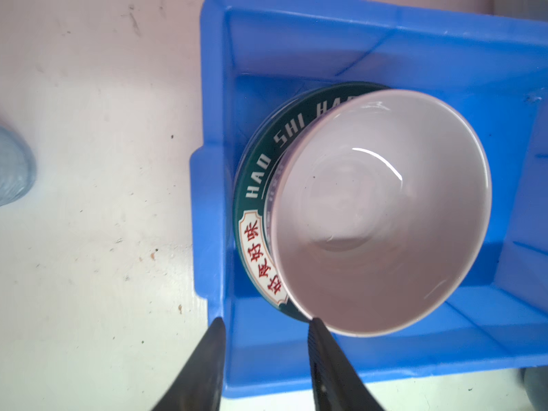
- the bright blue plastic bin near (510,70) relative to gripper: 193 millimeters to the right, then 93 millimeters up, then 140 millimeters forward
